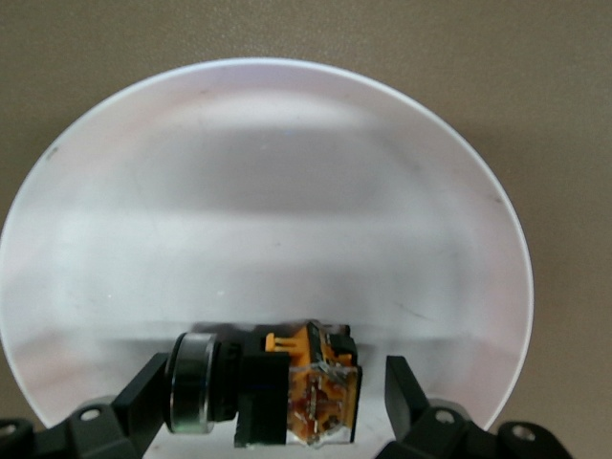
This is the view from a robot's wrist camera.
Prompt: Depth to the surface at (545, 359), please. Answer in a sentence.
Response: The surface at (545, 359) sits about 15.9 cm away.

Prompt: What's the distance to the surface at (354, 195) from the camera position? Tell me briefly.
Response: 13.3 cm, roughly.

Prompt: Along the viewing direction, how far away is the orange switch at (286, 397)? Tell me briefly.
Response: Maybe 12.6 cm.

Prompt: How far apart are the surface at (490, 420) and the orange switch at (286, 397) in real space, point to point? Tell me briefly.
Response: Around 8.0 cm.

Prompt: Could you check which is nearer to the camera, the surface at (439, 327) or the surface at (87, 34)? Answer in a sentence.
Response: The surface at (87, 34) sits closer.

Prompt: Guess how far the pink plate at (267, 191) is from the lens. Tell me briefly.
Response: About 13.3 cm from the camera.

Prompt: Please compute the straight-line distance between the surface at (545, 359) and the pink plate at (267, 191). Tell me briefly.
Response: Estimated: 13.9 cm.

